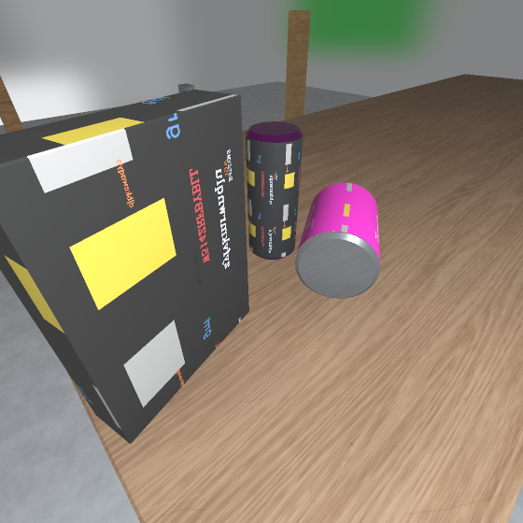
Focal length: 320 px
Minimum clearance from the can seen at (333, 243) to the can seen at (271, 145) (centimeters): 1 cm
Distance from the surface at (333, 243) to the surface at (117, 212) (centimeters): 18 cm
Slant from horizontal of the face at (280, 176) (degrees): 90°
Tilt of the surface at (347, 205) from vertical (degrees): 87°
